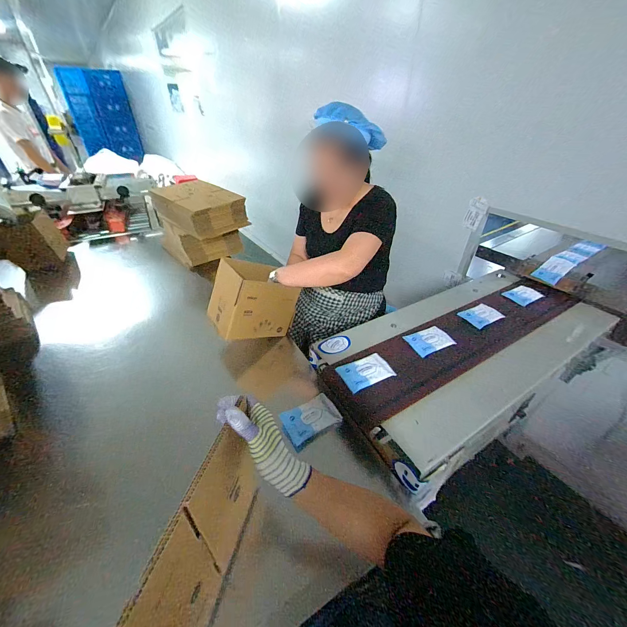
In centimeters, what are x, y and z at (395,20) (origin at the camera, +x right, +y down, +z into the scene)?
(56.3, -200.6, 191.1)

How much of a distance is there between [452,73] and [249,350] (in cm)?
172.5

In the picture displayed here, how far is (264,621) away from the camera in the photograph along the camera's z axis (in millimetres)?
556

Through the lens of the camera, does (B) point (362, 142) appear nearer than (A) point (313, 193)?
Yes

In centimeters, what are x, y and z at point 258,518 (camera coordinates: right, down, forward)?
(-13.0, 48.4, 65.9)

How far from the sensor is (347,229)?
1.084 metres

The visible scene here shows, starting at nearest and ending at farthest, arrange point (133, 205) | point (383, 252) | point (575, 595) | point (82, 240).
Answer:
point (575, 595) < point (383, 252) < point (82, 240) < point (133, 205)

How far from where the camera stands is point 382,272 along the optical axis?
1.220m

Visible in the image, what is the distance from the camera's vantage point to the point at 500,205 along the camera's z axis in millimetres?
1534

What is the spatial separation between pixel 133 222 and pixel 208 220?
46.29 inches

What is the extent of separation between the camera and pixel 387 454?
0.651 m

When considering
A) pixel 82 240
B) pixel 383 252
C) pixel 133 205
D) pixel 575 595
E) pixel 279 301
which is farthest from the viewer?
pixel 133 205

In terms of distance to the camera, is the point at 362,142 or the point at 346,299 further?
the point at 346,299

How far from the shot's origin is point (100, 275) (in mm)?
2105

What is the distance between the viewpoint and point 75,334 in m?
1.967

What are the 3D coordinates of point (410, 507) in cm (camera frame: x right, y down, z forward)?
(21.6, 43.3, 62.3)

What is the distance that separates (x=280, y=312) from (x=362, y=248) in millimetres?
345

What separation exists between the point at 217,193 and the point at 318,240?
63.0 centimetres

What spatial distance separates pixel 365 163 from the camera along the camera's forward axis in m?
0.998

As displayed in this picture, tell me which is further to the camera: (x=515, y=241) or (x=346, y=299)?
(x=515, y=241)

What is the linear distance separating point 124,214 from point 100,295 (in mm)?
642

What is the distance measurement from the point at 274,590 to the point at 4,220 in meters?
2.104

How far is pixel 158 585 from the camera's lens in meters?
0.605
